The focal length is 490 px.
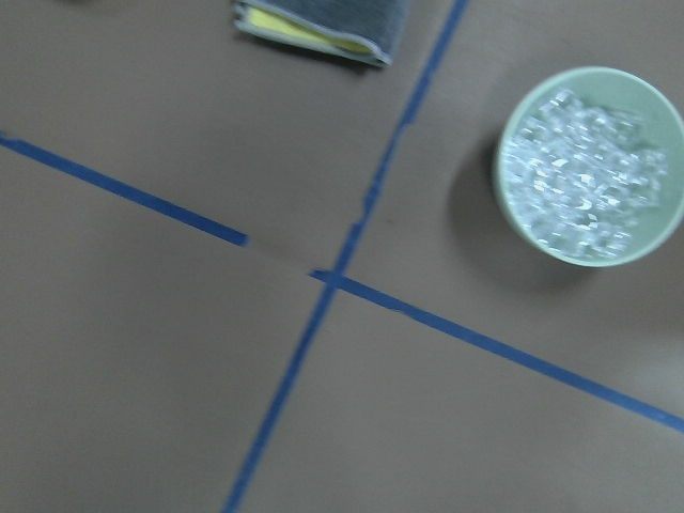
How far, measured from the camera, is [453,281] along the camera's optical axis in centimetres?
38.0

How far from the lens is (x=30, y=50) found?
36.0 centimetres

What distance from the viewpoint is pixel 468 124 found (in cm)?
38.4

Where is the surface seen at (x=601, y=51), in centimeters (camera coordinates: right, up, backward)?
(20.6, 16.3, -39.4)

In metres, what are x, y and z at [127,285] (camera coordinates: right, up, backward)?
(-0.158, -0.023, -0.362)

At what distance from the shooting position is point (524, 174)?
35.1cm

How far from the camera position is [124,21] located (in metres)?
0.366

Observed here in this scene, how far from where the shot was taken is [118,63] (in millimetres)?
365

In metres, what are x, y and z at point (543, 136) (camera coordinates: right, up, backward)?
(0.142, 0.084, -0.351)

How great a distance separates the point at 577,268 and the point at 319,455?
246mm

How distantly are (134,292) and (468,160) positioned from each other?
0.271m

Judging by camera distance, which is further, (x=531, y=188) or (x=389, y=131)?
(x=389, y=131)

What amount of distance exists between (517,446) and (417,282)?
149mm

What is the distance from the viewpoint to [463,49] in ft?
1.265

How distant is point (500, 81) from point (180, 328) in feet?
1.017

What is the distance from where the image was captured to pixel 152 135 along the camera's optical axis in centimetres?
36.6

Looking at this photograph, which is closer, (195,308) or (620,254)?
(620,254)

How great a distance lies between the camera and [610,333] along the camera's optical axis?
38.9cm

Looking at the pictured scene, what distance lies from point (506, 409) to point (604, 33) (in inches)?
12.17

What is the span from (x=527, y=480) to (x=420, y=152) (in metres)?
0.266
